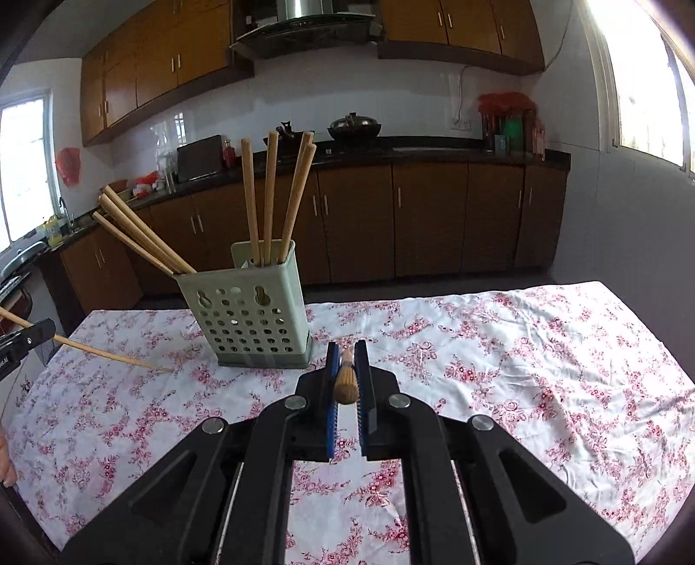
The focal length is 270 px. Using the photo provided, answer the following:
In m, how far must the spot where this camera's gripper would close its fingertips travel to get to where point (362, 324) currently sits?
0.247

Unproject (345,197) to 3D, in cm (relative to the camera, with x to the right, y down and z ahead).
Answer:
(-0.5, -43.7, 133.6)

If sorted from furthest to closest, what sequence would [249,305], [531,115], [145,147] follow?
[145,147] → [531,115] → [249,305]

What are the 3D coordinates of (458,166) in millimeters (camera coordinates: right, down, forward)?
(584, -606, 1222)

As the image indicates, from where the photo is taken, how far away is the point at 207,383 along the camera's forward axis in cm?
29.0

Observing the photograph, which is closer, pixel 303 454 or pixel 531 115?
pixel 303 454

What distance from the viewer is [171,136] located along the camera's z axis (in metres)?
1.615

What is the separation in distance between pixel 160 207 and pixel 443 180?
1.679m

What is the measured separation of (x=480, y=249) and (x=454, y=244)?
0.602 ft

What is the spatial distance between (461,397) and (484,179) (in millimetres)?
1357

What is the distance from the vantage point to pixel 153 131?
1.571 m

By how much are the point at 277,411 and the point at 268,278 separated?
0.611ft

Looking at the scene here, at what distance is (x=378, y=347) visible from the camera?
33.3 centimetres

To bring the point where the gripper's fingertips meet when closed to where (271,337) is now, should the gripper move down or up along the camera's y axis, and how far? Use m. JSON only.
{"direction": "down", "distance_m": 0.025}

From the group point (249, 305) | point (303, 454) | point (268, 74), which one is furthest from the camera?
point (268, 74)

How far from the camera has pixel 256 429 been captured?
0.198ft

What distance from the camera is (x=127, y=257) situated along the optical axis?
1.513 meters

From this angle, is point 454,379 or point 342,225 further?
point 342,225

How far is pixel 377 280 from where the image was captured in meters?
1.639

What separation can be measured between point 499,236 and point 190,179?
220.3cm

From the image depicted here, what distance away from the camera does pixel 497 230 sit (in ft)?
4.547

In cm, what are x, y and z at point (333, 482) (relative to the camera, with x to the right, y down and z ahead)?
(-1.1, 17.3, 18.6)

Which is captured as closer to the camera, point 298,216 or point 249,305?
point 249,305

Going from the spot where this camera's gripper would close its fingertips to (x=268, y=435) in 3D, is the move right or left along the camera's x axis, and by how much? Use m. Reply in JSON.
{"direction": "left", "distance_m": 0.021}

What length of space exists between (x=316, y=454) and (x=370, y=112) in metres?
1.949

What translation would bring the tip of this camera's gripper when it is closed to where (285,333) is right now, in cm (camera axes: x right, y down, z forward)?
(-6.9, 1.9, 15.7)

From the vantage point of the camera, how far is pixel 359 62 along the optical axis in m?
1.388
